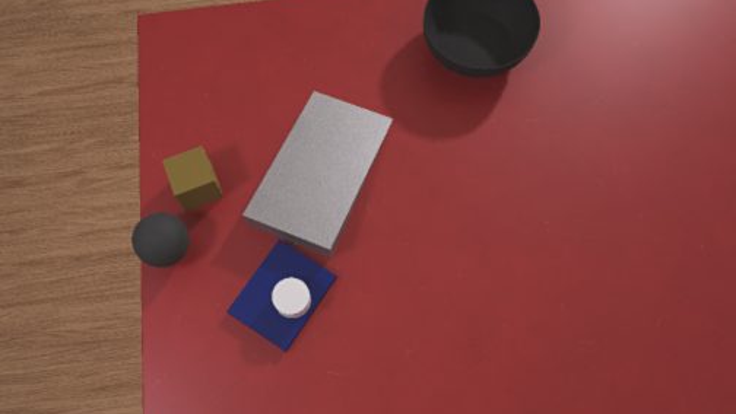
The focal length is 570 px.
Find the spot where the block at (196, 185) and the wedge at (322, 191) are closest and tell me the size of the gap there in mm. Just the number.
45

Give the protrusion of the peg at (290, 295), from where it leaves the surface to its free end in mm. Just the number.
24

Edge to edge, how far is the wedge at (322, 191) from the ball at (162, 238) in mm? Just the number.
69

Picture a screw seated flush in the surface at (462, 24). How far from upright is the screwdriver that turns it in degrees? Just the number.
0

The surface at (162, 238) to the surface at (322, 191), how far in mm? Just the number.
199

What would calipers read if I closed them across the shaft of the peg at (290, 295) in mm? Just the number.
43

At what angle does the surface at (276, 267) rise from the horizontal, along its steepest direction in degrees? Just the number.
0

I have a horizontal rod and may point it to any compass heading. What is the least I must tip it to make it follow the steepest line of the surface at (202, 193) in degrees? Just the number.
89

